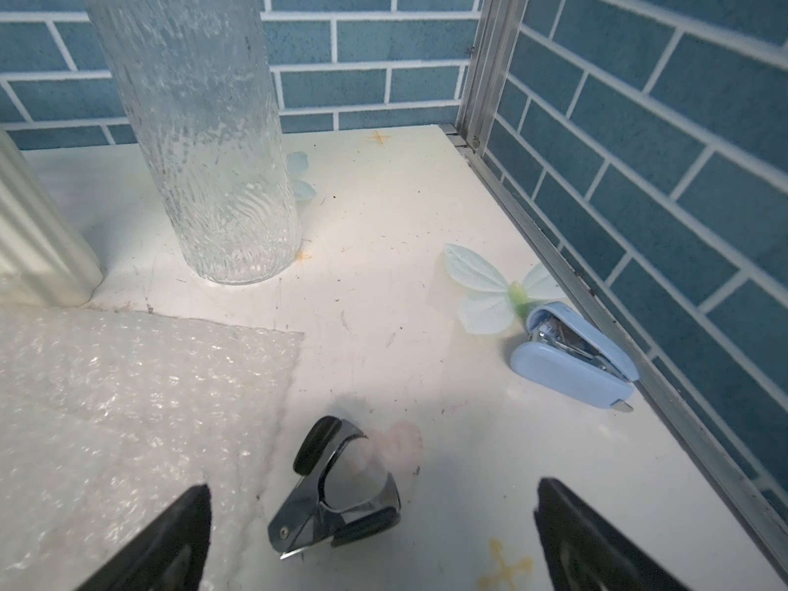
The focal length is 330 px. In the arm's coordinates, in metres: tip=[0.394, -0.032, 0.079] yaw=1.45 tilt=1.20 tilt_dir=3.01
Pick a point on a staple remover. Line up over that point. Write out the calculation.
Staple remover: at (310, 510)
Spot straight below the gripper: (361, 532)
Gap right in the picture ≈ -0.022 m
Gap up in the picture ≈ 0.007 m
Picture right, in the arm's axes = (cos(yaw), sin(yaw)) = (cos(1.45), sin(1.45)) = (0.121, 0.993)
Picture up, in the arm's axes = (-sin(yaw), cos(yaw)) = (-0.993, 0.121)
Move = gap right × picture right + gap up × picture up = -0.022 × (0.121, 0.993) + 0.007 × (-0.993, 0.121) = (-0.010, -0.021) m
New position = tip + move = (0.394, -0.032) + (-0.010, -0.021) = (0.384, -0.053) m
Length of the move = √((-0.010)² + (-0.021)²) = 0.023 m
Already lined up (within 0.02 m)? 0.023 ≥ 0.02, so no
